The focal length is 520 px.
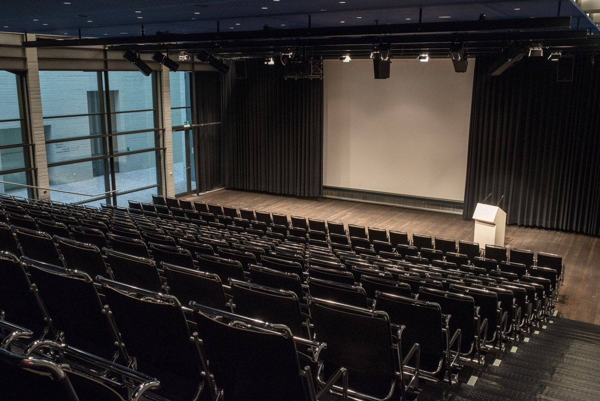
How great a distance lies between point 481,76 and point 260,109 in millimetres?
7341

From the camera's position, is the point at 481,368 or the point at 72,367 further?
the point at 481,368

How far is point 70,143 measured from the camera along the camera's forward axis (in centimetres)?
1363

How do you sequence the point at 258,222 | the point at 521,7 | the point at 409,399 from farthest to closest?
1. the point at 258,222
2. the point at 521,7
3. the point at 409,399

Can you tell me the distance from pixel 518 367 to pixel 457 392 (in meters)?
1.39

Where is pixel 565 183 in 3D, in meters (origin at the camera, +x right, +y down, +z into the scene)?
(6.89, -0.44, 13.40)

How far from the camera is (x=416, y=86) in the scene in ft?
49.4

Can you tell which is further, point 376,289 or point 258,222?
point 258,222

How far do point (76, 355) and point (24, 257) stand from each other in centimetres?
122

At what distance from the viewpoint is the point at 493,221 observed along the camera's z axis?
1122 centimetres

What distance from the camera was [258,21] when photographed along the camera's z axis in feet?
28.3

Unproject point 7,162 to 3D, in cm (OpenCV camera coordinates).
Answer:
(-687, -89, 1212)

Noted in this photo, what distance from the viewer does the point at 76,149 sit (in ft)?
45.4

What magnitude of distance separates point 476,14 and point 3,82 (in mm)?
10456

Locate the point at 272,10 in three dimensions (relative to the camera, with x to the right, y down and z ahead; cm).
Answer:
(-38, -263, 715)

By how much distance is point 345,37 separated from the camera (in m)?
9.15

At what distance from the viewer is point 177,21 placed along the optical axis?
8.83m

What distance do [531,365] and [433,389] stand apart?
1.74 m

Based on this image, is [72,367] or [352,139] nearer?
[72,367]

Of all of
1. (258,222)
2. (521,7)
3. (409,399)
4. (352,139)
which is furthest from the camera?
(352,139)

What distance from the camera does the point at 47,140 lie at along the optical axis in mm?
13039

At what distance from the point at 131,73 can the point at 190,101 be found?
259 cm

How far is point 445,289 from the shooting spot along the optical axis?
17.8 feet
